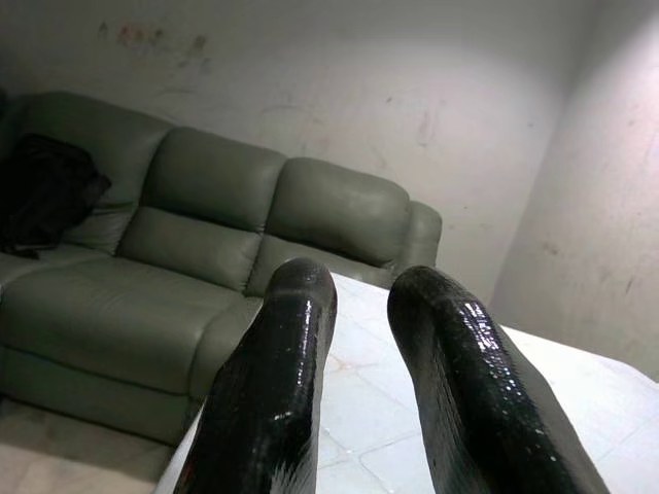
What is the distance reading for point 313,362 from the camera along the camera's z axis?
64 mm

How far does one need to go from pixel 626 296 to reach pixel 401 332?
1200 mm

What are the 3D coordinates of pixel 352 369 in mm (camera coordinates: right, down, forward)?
(22, 142, 487)

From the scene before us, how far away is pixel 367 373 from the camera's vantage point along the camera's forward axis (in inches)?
19.27

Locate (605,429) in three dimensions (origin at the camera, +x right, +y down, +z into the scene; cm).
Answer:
(35.4, 23.6, 54.3)

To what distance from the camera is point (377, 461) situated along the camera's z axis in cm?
34.5

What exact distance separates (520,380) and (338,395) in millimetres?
386

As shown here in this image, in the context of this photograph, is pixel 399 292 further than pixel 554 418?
Yes

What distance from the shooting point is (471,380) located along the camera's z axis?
0.202 ft

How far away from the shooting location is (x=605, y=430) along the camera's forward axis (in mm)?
543

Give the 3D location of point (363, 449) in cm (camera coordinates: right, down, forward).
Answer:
(2.6, 17.1, 35.5)

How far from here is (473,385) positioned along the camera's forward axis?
6.1 cm

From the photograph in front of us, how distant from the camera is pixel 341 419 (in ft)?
1.266

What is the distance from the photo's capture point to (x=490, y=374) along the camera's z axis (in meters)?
0.061

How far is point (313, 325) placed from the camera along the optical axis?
0.235ft

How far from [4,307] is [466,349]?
1.149 meters

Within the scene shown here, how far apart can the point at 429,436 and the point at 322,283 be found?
0.036 meters

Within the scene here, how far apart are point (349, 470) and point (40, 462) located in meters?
0.967

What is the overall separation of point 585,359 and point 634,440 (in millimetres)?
281
